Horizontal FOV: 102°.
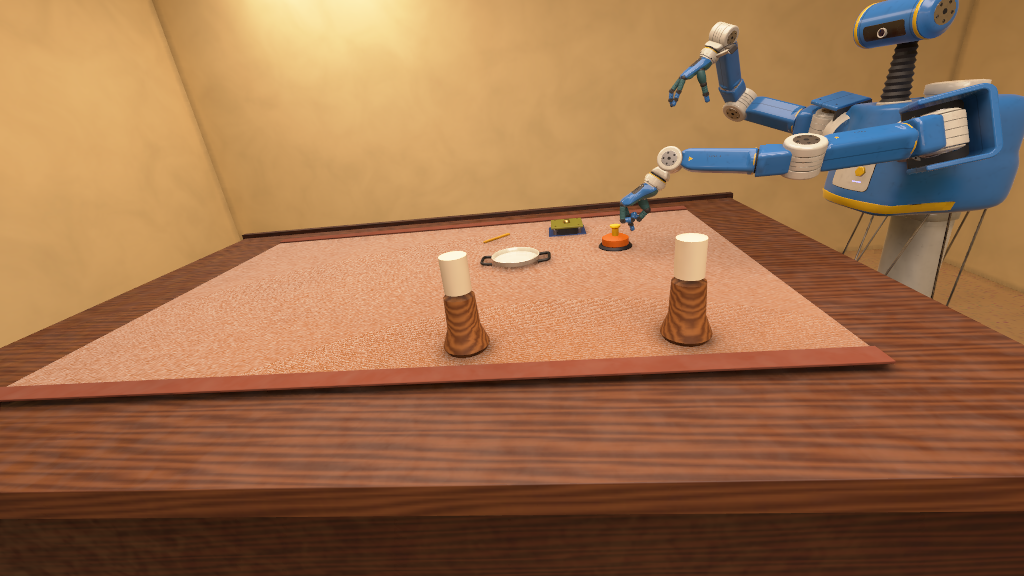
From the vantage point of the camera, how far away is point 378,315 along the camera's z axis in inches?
43.07

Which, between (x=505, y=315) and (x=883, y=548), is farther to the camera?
(x=505, y=315)

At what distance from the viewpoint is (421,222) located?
2047 millimetres

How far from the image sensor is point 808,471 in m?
0.544

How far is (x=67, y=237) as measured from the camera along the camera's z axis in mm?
2571

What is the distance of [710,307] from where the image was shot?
3.112 ft

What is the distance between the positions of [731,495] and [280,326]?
105.6 cm

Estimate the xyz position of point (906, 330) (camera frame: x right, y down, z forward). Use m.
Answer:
(0.758, 0.082, 0.809)

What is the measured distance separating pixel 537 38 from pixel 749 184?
2.053 metres

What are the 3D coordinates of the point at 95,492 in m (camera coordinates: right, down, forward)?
(-0.636, 0.312, 0.642)

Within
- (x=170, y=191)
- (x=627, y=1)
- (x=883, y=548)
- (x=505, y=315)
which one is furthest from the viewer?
(x=170, y=191)

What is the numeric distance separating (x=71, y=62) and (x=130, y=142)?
0.520 meters

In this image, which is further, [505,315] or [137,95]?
[137,95]

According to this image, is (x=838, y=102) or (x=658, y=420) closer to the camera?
(x=658, y=420)

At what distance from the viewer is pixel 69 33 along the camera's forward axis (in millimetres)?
2655

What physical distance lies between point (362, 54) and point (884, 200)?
11.237 feet

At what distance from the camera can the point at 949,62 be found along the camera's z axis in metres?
3.022

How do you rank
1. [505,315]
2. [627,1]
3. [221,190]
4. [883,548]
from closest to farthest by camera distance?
1. [883,548]
2. [505,315]
3. [627,1]
4. [221,190]

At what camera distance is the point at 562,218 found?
5.866ft

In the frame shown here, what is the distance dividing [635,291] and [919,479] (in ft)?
2.042

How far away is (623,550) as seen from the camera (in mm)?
681

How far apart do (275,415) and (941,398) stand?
3.582 ft

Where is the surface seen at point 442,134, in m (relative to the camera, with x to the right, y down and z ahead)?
(-0.573, -1.266, 3.472)
